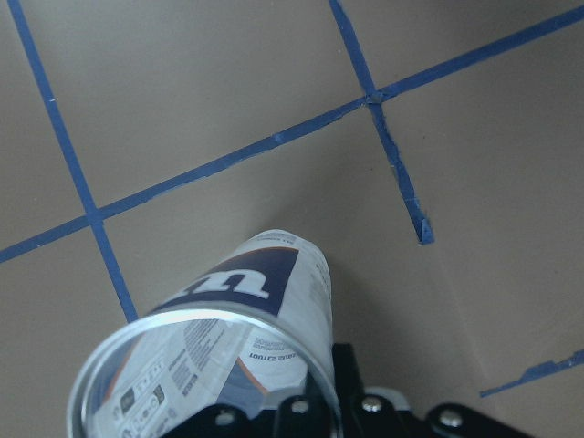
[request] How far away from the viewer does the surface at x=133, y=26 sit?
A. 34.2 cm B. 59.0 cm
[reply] A. 34.2 cm
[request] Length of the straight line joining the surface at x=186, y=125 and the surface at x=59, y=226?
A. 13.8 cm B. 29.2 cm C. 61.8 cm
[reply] A. 13.8 cm
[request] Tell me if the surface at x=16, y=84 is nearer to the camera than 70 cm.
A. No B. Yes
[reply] B. Yes
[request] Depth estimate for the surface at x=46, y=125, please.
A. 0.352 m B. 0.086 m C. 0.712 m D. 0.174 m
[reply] A. 0.352 m
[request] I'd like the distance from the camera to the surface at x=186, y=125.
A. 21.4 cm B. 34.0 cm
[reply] B. 34.0 cm
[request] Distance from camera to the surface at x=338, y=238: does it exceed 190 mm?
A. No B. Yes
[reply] B. Yes
